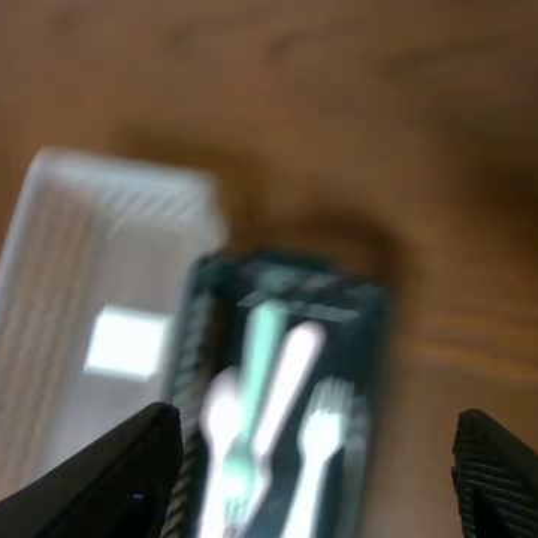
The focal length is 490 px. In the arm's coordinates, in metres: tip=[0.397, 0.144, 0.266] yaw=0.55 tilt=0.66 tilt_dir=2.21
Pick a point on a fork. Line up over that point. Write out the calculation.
Fork: pixel (329, 402)
Spot straight below the gripper: (340, 396)
Offset right in the image ≈ -0.008 m
Offset up in the image ≈ -0.004 m
Image right, in the arm's axes = (cos(yaw), sin(yaw)) = (cos(0.55), sin(0.55)) = (0.853, 0.523)
Image up, in the arm's axes = (-sin(yaw), cos(yaw)) = (-0.523, 0.853)
Move = offset right * image right + offset up * image up = -0.008 * (0.853, 0.523) + (-0.004) * (-0.523, 0.853) = (-0.005, -0.008) m
Goal = tip + move = (0.397, 0.144) + (-0.005, -0.008) = (0.392, 0.136) m
Distance to move = sqrt((-0.005)^2 + (-0.008)^2) = 0.009 m
Lined up to begin with (within 0.02 m)? 0.009 < 0.02, so yes
